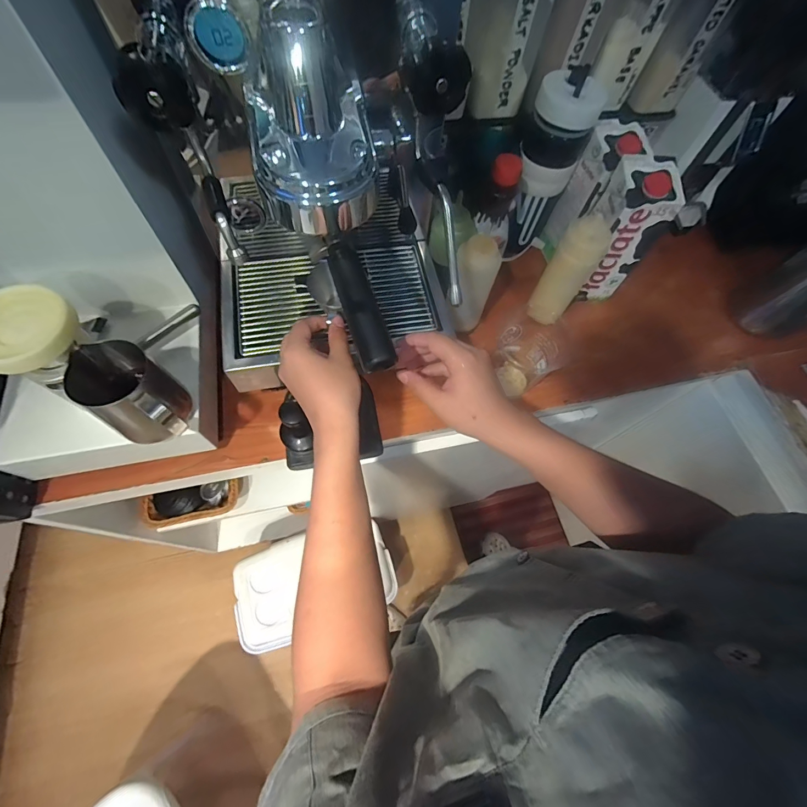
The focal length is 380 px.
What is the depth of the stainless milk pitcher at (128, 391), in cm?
39.4
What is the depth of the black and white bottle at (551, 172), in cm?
58.6
